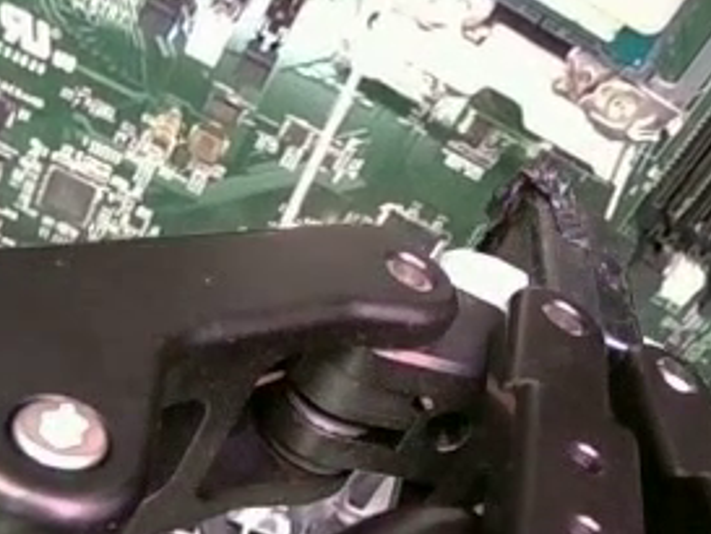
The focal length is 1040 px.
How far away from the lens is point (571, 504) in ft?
0.282

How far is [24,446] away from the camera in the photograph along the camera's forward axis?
0.236 ft

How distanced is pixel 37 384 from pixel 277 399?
0.040 metres

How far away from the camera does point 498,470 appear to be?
3.64 inches

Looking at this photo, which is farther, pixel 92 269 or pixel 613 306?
pixel 613 306

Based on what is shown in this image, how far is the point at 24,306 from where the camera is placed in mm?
85

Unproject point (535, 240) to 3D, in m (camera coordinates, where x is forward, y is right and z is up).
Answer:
(0.152, 0.027, 0.004)

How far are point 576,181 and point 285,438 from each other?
0.142m

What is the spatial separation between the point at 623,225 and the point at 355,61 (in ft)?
0.241

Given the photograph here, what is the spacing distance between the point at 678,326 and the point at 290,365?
167mm

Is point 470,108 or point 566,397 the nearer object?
point 566,397

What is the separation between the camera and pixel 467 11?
21.6cm

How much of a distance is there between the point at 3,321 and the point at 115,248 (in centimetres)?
1.8

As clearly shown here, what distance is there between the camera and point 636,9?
208mm

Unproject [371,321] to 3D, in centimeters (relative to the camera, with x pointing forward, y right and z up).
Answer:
(10.8, 0.2, -0.6)

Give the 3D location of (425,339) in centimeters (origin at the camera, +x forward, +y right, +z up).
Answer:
(11.4, 0.8, -0.8)

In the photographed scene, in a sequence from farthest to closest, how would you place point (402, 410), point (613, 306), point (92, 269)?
point (613, 306), point (402, 410), point (92, 269)

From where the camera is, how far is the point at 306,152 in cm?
24.2

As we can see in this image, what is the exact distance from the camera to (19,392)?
76 mm

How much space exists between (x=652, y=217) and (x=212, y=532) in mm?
121

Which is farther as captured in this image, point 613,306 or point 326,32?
point 326,32

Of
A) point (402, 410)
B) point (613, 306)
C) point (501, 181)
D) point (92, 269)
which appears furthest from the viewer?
point (501, 181)

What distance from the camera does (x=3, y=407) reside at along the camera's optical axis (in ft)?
0.244
